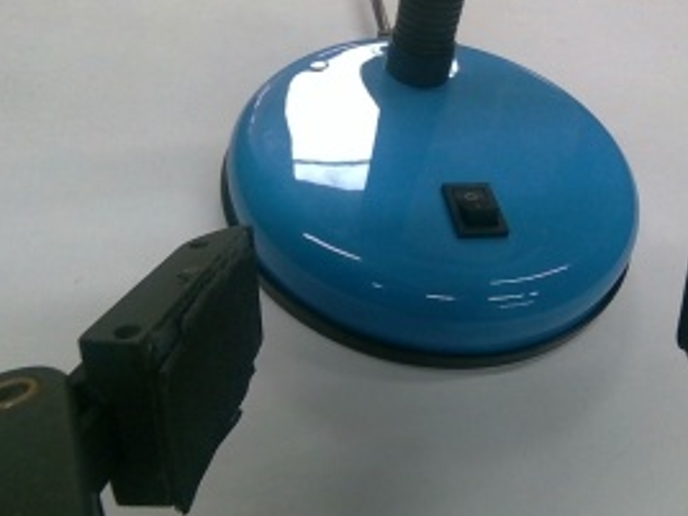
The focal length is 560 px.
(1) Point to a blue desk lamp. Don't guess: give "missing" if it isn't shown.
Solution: (435, 242)
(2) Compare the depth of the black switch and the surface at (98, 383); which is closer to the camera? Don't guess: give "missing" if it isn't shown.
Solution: The surface at (98, 383)
